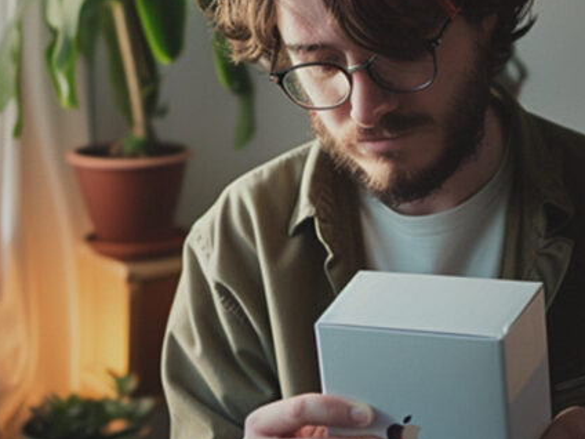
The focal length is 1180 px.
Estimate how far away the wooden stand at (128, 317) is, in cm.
232.8
